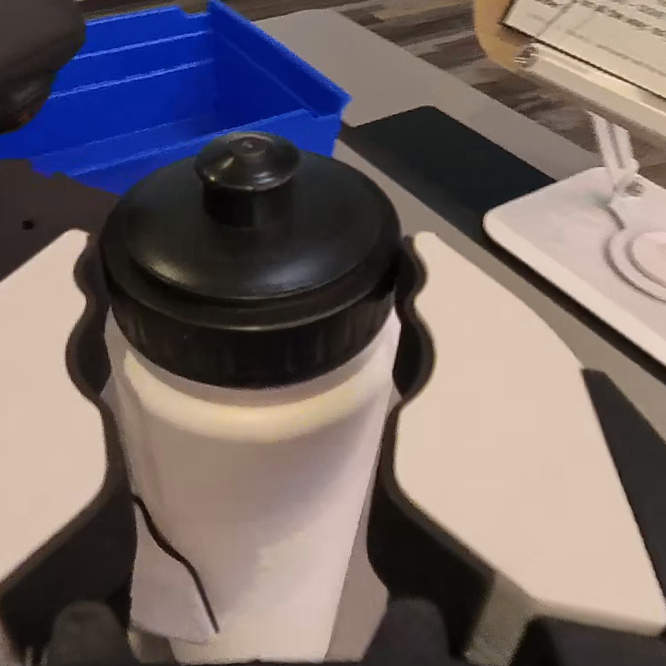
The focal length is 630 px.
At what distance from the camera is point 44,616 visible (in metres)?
0.068

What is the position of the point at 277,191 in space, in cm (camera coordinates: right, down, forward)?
(-1.1, -2.8, 12.0)

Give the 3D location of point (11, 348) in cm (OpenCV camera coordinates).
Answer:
(-4.8, 0.2, 9.0)

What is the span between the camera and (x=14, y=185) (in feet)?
0.619

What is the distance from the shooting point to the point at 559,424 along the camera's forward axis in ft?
0.288

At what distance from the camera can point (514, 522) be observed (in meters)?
0.075

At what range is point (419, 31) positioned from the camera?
2.677 metres

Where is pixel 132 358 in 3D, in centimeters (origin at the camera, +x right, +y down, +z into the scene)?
(-4.5, 0.5, 13.7)

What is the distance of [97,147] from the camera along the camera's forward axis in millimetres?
518

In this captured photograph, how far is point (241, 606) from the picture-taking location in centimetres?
18.7

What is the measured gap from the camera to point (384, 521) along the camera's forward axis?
0.258 ft

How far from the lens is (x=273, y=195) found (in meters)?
0.120
